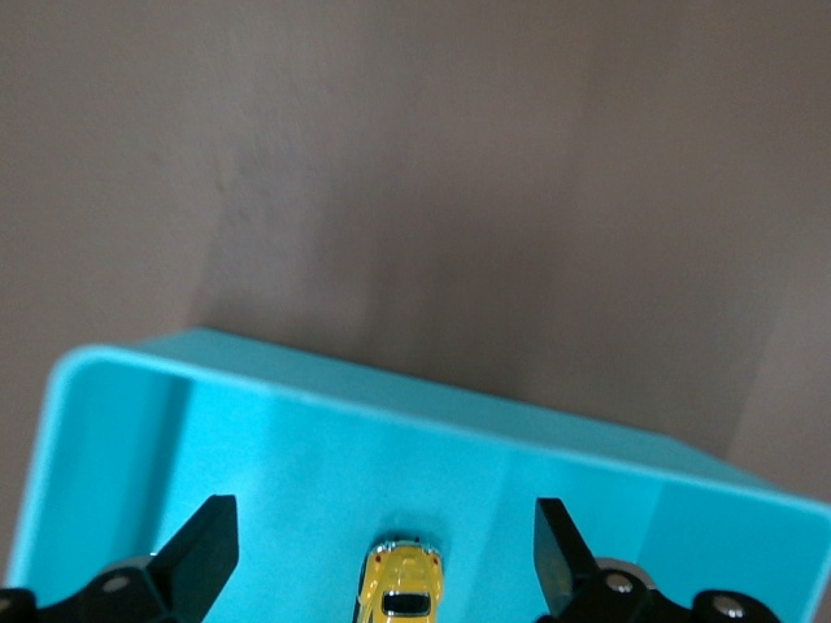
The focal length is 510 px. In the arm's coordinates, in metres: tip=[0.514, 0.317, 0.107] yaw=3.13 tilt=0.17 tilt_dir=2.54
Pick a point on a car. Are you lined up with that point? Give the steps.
Car: pixel (403, 576)
Going straight down, the gripper lands at: (371, 395)
Offset right in the picture ≈ 0.011 m
Offset up in the picture ≈ -0.086 m
Picture right, in the arm's axes = (cos(yaw), sin(yaw)) = (cos(3.13), sin(3.13)) = (-1.000, 0.012)
Picture up, in the arm's axes = (-sin(yaw), cos(yaw)) = (-0.012, -1.000)
Move = offset right × picture right + offset up × picture up = 0.011 × (-1.000, 0.012) + (-0.086) × (-0.012, -1.000) = (-0.010, 0.086) m
Goal = tip + move = (0.514, 0.317) + (-0.010, 0.086) = (0.504, 0.403) m
Length of the move = √((-0.010)² + 0.086²) = 0.087 m
Lined up (within 0.02 m)? 0.087 ≥ 0.02, so no
